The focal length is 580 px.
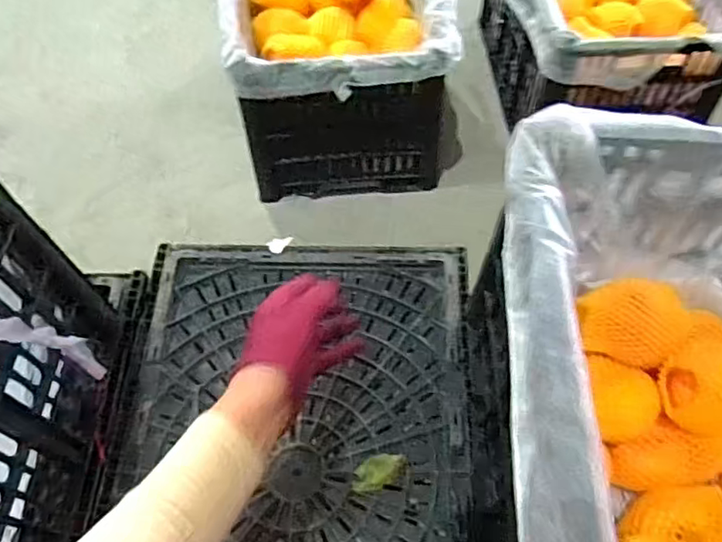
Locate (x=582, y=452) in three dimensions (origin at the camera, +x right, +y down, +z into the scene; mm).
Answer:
(127, 105, 314)

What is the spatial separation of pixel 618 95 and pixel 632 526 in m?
0.771

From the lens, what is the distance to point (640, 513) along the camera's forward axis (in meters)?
0.499

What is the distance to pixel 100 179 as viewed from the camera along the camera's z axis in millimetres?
1148

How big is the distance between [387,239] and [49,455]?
2.305 ft

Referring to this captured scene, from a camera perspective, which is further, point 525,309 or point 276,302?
point 276,302

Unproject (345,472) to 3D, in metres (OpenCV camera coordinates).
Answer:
(-0.015, 0.215, 0.597)

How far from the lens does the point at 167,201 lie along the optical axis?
3.659 ft

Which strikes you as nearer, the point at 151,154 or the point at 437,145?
the point at 437,145

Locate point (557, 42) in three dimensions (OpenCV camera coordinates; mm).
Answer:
(311, -350, 922)

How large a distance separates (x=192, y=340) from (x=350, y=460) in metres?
0.243

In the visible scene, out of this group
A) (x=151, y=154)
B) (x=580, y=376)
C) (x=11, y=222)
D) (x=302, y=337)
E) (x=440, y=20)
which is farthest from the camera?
(x=151, y=154)

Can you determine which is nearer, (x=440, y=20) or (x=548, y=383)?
(x=548, y=383)

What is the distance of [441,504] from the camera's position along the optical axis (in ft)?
1.874

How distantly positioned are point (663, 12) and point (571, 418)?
982 millimetres

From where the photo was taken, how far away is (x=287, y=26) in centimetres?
110.2

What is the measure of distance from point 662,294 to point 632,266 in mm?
54

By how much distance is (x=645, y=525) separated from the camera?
48.9 cm

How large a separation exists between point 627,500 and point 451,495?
173 millimetres

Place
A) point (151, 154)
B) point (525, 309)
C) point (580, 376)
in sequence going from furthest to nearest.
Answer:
point (151, 154) → point (525, 309) → point (580, 376)

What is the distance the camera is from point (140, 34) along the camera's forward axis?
1.452m

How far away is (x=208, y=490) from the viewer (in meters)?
0.354

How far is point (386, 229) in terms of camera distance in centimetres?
113.0
